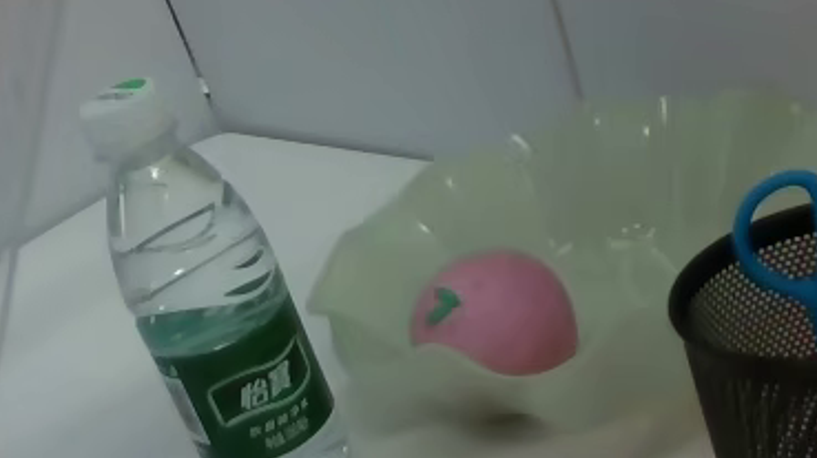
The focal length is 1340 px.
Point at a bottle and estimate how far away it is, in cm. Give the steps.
Pixel: (193, 262)
Edges: (137, 328), (277, 266)
Apparent size = √((277 - 137)² + (328 - 266)²) = 153 px
True size ≈ 5.8 cm
Distance from the camera = focal length · true size / apparent size = 1340 · 5.8 / 153 = 50.8 cm
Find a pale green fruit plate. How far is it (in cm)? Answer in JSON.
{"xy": [627, 186], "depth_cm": 60.8}
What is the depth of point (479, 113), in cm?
74.5
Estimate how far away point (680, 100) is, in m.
0.594
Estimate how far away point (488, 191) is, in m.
0.628
